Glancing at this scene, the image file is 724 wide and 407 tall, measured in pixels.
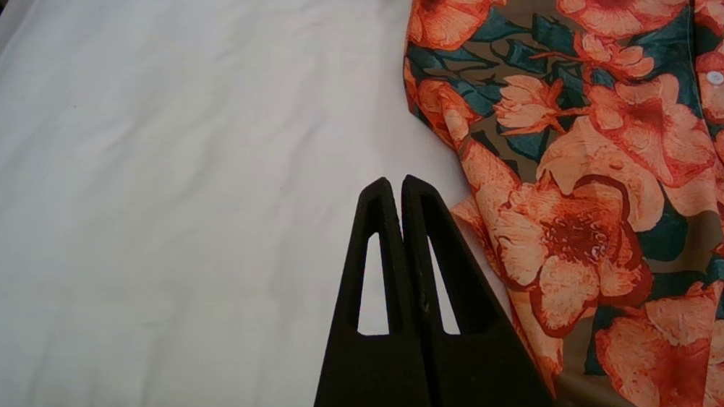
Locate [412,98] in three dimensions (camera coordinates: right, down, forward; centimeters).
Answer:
(3.5, -7.6, 34.0)

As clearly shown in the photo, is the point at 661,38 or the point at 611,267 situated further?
the point at 661,38

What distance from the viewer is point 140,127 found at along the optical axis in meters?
0.335

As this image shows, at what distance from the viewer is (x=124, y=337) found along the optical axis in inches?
10.63

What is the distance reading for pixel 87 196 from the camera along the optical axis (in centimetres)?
30.7

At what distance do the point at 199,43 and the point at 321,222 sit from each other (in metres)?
0.191

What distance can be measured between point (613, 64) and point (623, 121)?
0.245 ft

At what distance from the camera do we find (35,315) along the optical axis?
0.893 ft

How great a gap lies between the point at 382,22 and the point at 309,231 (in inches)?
8.00

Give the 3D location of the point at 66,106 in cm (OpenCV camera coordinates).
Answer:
(-22.0, -7.2, 34.2)

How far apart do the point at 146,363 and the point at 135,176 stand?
4.95 inches

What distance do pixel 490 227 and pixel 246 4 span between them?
0.286 metres

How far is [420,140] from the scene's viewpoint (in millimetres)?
333

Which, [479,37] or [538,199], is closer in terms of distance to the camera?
[538,199]

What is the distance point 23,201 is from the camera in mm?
304

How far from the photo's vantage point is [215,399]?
260 mm

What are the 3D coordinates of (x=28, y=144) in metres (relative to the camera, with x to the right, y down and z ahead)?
(-0.237, -0.042, 0.326)

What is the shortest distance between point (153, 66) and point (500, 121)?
266 millimetres

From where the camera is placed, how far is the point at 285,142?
0.332 m

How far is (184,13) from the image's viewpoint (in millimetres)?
395
